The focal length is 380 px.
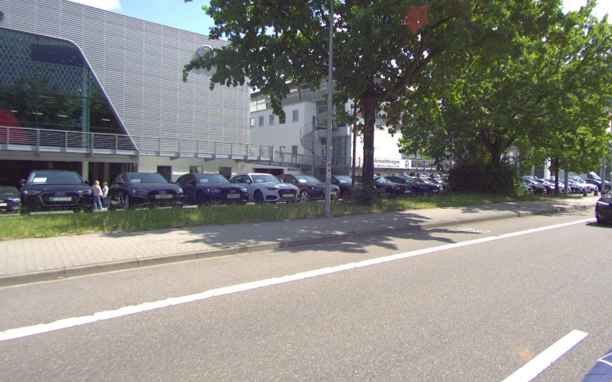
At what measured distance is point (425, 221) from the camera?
1137cm

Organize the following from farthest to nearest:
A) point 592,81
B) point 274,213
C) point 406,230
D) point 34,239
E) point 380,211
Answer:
point 592,81
point 380,211
point 274,213
point 406,230
point 34,239

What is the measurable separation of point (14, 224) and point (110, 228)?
190 centimetres

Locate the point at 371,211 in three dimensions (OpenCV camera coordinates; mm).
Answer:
(2261, 681, 13113)

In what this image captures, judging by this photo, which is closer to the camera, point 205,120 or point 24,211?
point 24,211

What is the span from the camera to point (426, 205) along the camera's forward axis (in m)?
15.4

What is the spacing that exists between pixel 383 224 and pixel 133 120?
2209 cm

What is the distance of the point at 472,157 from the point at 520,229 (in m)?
14.7

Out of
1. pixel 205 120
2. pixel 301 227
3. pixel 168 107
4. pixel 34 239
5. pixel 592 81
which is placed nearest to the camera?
pixel 34 239

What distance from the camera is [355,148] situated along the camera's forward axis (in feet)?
56.7

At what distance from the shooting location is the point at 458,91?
16432 millimetres

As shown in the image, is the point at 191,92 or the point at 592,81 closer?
the point at 592,81

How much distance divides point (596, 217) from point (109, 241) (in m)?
16.3

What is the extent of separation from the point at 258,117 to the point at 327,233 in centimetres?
4221

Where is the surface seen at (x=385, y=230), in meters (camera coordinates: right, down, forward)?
(2.07, 0.99, 9.96)

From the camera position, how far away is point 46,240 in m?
7.11

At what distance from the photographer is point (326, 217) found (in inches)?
452

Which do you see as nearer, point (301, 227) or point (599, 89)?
point (301, 227)

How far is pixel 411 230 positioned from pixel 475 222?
3284 millimetres

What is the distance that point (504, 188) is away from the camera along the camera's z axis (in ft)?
73.5

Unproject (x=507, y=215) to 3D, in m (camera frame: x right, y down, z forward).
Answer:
(7.54, 0.88, 14.27)

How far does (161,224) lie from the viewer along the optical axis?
8975 mm

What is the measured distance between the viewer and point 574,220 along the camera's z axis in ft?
43.3
